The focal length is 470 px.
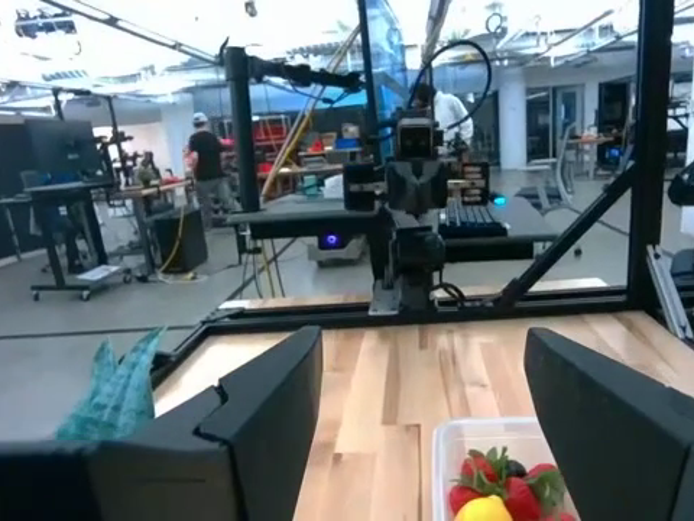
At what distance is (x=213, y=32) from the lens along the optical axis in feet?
14.586

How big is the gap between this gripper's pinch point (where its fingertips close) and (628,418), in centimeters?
4.9

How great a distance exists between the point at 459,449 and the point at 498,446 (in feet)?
0.139

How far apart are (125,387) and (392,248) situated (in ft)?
1.843

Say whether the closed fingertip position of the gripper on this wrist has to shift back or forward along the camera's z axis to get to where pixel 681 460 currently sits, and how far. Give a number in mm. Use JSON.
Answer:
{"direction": "back", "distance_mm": 53}

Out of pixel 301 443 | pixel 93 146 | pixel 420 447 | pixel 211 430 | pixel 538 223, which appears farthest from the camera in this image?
pixel 93 146

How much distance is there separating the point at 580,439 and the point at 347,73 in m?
1.346

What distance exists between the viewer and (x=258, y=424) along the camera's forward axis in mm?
67

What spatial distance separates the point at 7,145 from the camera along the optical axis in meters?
4.289

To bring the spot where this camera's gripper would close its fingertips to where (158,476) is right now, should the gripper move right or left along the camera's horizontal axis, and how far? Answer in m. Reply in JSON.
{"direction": "left", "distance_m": 0.036}

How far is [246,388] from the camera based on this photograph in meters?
0.074

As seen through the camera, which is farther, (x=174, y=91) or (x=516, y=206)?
(x=174, y=91)

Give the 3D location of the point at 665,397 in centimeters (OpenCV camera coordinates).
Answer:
(4.8, 2.1, 6.6)

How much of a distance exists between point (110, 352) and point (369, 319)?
22.36 inches

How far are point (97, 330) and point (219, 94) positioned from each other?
2644 mm

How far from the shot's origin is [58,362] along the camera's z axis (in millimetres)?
2828

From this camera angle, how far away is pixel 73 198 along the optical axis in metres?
3.836

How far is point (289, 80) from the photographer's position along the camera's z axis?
1.213 m

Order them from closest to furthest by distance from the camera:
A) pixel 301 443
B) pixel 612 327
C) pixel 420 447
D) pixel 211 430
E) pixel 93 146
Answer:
pixel 211 430
pixel 301 443
pixel 420 447
pixel 612 327
pixel 93 146

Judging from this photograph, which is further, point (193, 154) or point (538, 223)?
point (193, 154)

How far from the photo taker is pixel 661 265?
0.697m

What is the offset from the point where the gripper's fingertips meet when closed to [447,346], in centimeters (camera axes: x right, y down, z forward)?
(13.4, 11.0, 59.0)

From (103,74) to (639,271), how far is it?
5.194 meters

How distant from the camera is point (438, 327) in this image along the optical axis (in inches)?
30.07

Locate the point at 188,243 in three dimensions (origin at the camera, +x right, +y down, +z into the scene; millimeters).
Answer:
(-1319, -138, 4042)

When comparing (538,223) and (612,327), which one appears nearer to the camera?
(612,327)

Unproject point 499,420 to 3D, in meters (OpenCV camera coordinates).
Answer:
(0.156, 0.163, 0.463)
